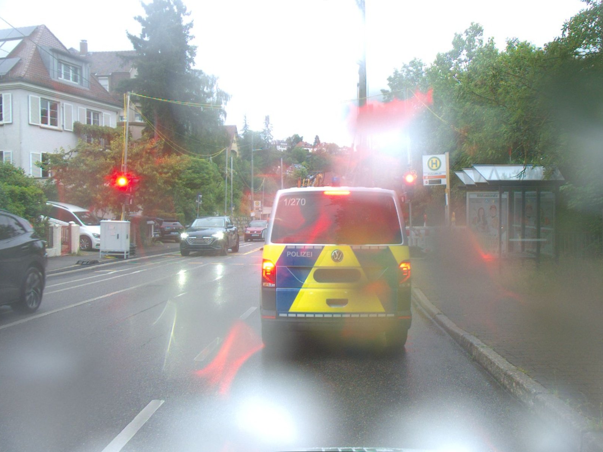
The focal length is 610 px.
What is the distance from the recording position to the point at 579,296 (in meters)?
11.0

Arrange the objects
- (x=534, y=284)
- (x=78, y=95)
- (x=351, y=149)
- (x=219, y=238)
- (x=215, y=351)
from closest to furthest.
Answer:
(x=215, y=351), (x=534, y=284), (x=219, y=238), (x=78, y=95), (x=351, y=149)

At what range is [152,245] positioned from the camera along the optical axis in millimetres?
32206

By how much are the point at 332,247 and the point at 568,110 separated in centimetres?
939

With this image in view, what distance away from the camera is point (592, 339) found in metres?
7.30

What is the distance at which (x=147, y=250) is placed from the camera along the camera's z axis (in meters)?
29.0

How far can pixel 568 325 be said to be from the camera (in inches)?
330

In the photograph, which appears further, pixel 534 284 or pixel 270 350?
pixel 534 284

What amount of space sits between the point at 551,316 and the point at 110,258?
57.1ft

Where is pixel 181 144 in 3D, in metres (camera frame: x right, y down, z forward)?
(-9.45, -6.14, 48.37)

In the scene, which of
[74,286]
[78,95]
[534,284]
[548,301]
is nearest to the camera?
[548,301]

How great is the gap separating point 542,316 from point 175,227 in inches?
1166

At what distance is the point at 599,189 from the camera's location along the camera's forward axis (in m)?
17.8

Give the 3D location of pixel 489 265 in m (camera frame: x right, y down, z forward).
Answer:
(5.79, 1.15, 18.56)

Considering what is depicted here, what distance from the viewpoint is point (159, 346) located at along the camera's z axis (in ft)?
25.0

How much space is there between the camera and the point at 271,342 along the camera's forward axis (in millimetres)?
7001

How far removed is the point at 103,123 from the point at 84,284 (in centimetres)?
2856

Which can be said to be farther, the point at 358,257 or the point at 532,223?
the point at 532,223

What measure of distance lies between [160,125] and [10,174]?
21.8 m

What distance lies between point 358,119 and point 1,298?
51074 mm

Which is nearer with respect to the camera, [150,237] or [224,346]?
[224,346]

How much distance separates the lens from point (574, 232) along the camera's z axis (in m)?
22.2

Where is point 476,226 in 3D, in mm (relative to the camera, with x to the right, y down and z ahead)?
(5507, 22, 18930)
